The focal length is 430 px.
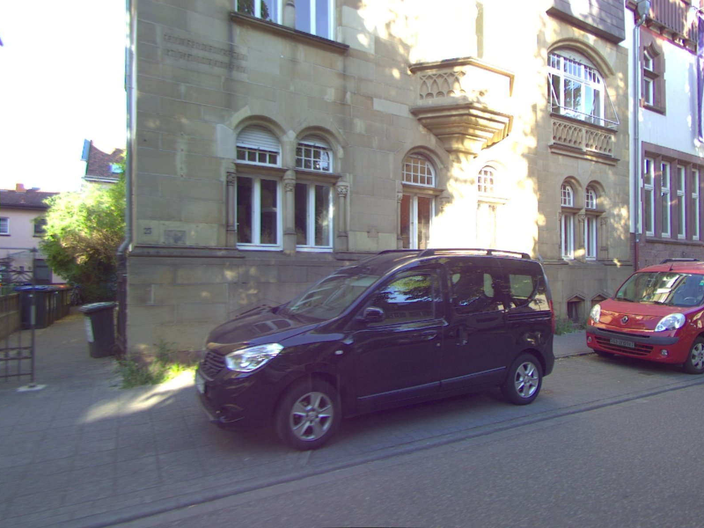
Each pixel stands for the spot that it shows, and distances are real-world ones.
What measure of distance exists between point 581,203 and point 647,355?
566 cm

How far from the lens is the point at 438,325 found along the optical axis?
15.0 ft

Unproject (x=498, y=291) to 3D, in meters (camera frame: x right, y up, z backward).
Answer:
(1.74, -0.31, -5.06)

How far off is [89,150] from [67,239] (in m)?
23.1

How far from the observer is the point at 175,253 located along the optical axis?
643 cm

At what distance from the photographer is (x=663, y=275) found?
7.94m

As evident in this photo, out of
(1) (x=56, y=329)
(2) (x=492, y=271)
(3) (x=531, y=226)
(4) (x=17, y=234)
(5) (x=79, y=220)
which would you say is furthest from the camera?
(4) (x=17, y=234)

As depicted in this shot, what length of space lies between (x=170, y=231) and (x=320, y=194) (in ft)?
9.45

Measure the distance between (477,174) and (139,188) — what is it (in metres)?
6.88

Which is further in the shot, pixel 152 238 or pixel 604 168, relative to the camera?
pixel 604 168

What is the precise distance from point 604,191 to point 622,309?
5843 millimetres

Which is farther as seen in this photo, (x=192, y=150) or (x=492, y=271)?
(x=192, y=150)

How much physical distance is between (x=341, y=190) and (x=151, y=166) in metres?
3.04

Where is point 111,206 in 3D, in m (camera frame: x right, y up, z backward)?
(-8.06, 1.87, -15.02)

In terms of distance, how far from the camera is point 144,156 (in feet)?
20.8

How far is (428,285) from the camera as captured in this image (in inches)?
181

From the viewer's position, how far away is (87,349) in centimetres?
786

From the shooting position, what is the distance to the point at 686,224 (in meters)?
14.2

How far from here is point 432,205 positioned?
9.14m

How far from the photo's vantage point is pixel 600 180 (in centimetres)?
1184

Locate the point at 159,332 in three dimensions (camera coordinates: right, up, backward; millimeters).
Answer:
(-2733, -936, -6327)

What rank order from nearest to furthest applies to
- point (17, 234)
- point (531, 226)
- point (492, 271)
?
point (492, 271) < point (531, 226) < point (17, 234)

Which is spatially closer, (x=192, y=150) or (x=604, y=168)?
(x=192, y=150)
